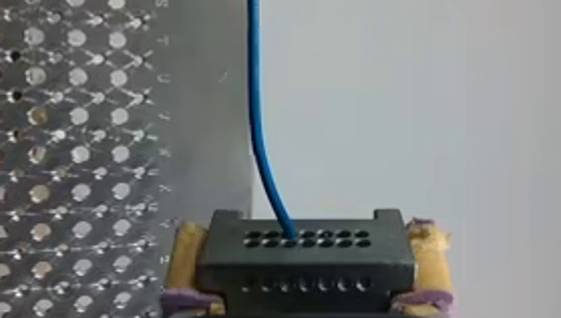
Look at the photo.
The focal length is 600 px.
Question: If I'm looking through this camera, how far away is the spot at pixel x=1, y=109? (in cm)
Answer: I'd estimate 31.0 cm.

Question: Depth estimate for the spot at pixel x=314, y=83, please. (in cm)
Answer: Maybe 36.3 cm.

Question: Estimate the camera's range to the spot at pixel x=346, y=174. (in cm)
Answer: Roughly 37.9 cm.

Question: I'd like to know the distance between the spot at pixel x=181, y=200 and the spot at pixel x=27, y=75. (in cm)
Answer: About 10.1 cm.

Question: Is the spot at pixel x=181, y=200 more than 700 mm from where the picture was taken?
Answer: No

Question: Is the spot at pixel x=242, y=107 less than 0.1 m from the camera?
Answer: No

